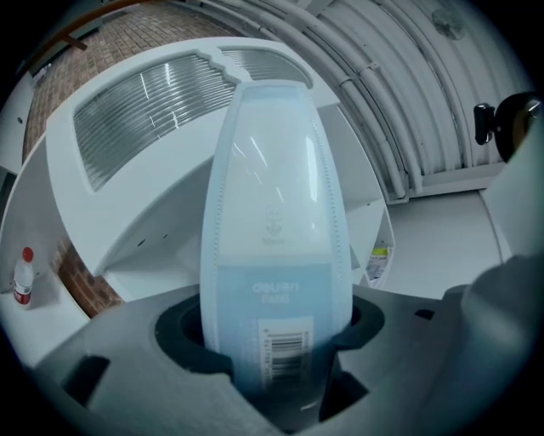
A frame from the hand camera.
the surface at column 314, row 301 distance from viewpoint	6.0 centimetres.
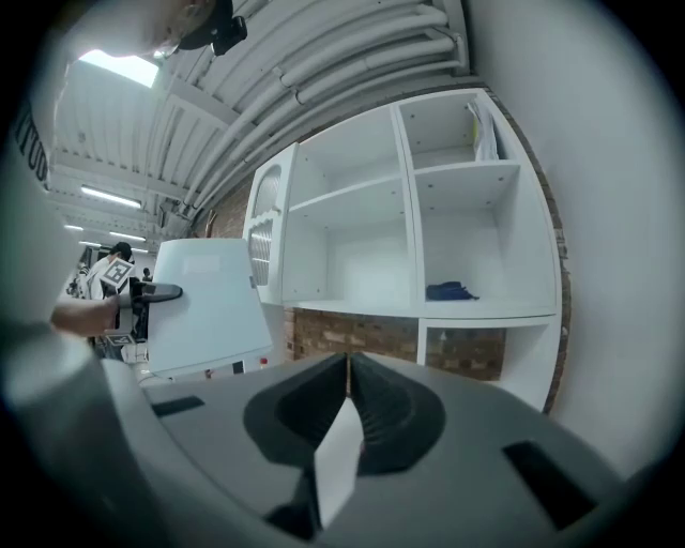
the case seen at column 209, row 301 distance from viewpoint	27.3 centimetres.
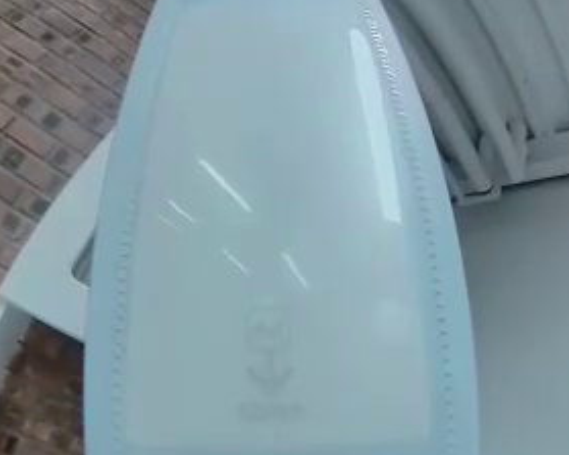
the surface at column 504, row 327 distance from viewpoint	104.6 centimetres.
